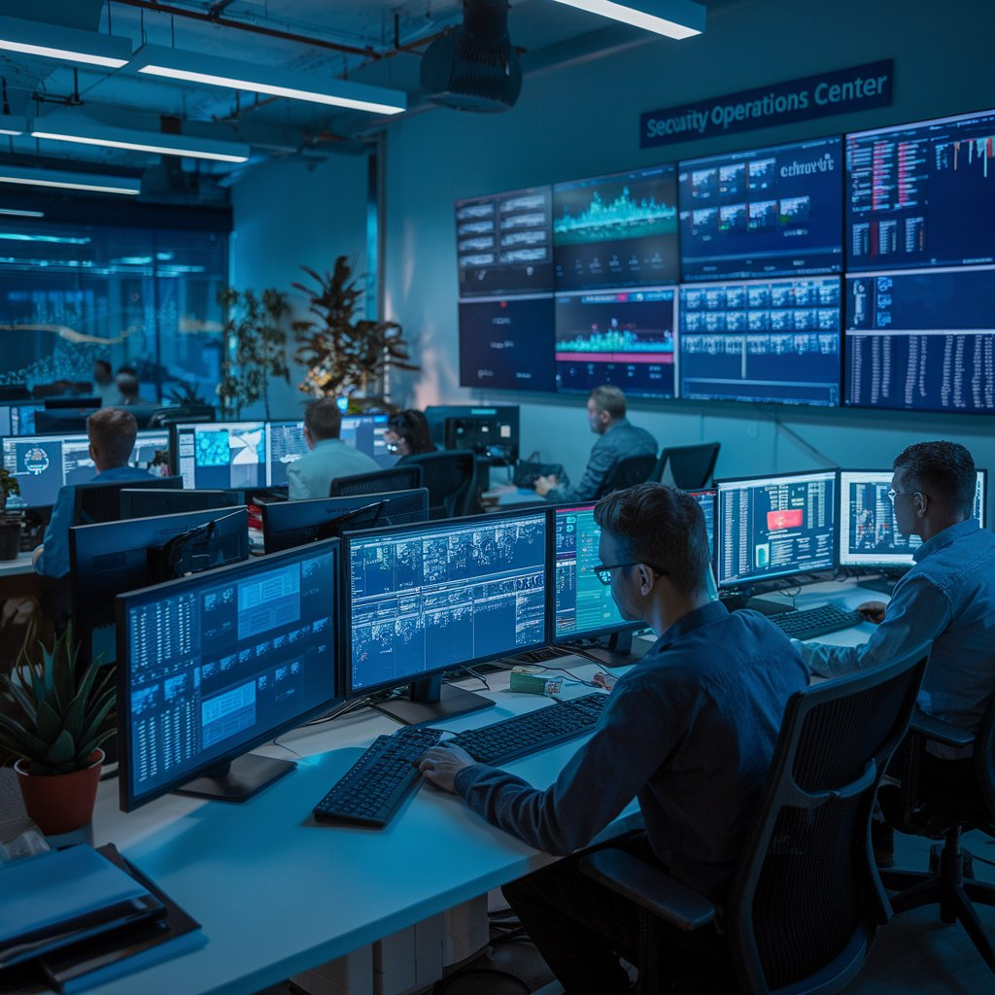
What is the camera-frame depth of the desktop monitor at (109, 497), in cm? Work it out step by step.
Edge pixels: (74, 497), (182, 487)
Real size across the line of sight ≈ 37.0 cm
Size in pixels = √((182 − 74)² + (497 − 487)²) = 108 px
Focal length ≈ 1040 px
Depth = focal length × real size / size in pixels = 1040 × 37.0 / 108 = 356.3 cm
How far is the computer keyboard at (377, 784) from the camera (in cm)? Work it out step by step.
Edge pixels: (430, 727), (342, 825)
Real size across the line of sight ≈ 24.5 cm
Size in pixels = √((430 − 342)² + (825 − 727)²) = 132 px
Depth = focal length × real size / size in pixels = 1040 × 24.5 / 132 = 193.0 cm
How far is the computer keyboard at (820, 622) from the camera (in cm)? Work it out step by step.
Edge pixels: (779, 629), (860, 614)
Real size across the line of sight ≈ 24.5 cm
Size in pixels = √((860 − 779)² + (629 − 614)²) = 82 px
Depth = focal length × real size / size in pixels = 1040 × 24.5 / 82 = 310.7 cm
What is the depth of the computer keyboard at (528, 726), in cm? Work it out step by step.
Edge pixels: (454, 744), (607, 696)
Real size across the line of sight ≈ 34.0 cm
Size in pixels = √((607 − 454)² + (744 − 696)²) = 160 px
Depth = focal length × real size / size in pixels = 1040 × 34.0 / 160 = 221.0 cm
